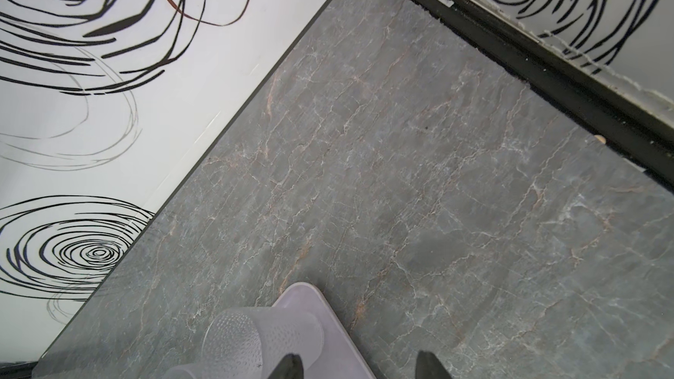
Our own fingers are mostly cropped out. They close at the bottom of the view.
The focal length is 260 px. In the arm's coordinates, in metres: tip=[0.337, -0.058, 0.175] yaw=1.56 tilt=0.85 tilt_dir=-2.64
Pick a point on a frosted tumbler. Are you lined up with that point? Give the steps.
Frosted tumbler: pixel (252, 337)
Going straight down, the gripper lands at: (443, 318)
Error right in the image ≈ -0.128 m
Error up in the image ≈ -0.008 m
Image right, in the arm's axes = (cos(yaw), sin(yaw)) = (cos(1.56), sin(1.56)) = (0.011, 1.000)
Image up, in the arm's axes = (-sin(yaw), cos(yaw)) = (-1.000, 0.011)
Move = error right × image right + error up × image up = -0.128 × (0.011, 1.000) + (-0.008) × (-1.000, 0.011) = (0.007, -0.128) m
New position = tip + move = (0.337, -0.058) + (0.007, -0.128) = (0.344, -0.186) m
Length of the move = √(0.007² + (-0.128)²) = 0.128 m
Lined up (within 0.02 m)? 0.128 ≥ 0.02, so no
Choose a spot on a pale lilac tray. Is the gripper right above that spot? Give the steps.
Pale lilac tray: pixel (339, 377)
Going straight down, the gripper lands at: (443, 318)
Error right in the image ≈ -0.109 m
Error up in the image ≈ -0.057 m
Image right, in the arm's axes = (cos(yaw), sin(yaw)) = (cos(1.56), sin(1.56)) = (0.011, 1.000)
Image up, in the arm's axes = (-sin(yaw), cos(yaw)) = (-1.000, 0.011)
Move = error right × image right + error up × image up = -0.109 × (0.011, 1.000) + (-0.057) × (-1.000, 0.011) = (0.056, -0.110) m
New position = tip + move = (0.337, -0.058) + (0.056, -0.110) = (0.393, -0.168) m
Length of the move = √(0.056² + (-0.110)²) = 0.123 m
Lined up (within 0.02 m)? 0.123 ≥ 0.02, so no
